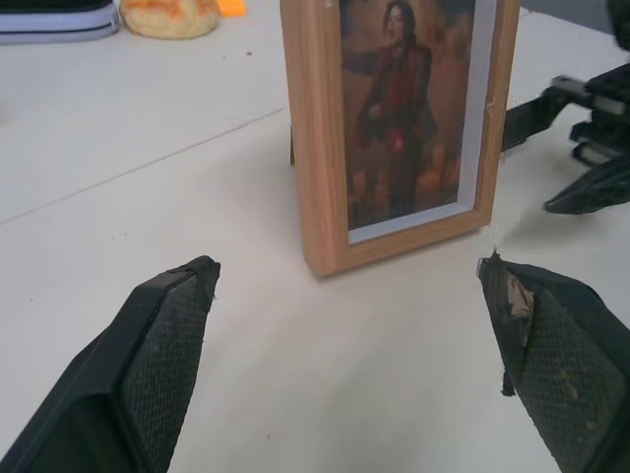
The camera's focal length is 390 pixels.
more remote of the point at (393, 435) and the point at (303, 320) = The point at (303, 320)
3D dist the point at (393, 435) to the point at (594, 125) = 23.1 centimetres
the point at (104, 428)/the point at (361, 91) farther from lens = The point at (361, 91)
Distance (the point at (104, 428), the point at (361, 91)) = 15.7 centimetres
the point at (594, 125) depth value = 24.6 centimetres
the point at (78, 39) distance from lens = 39.6 centimetres
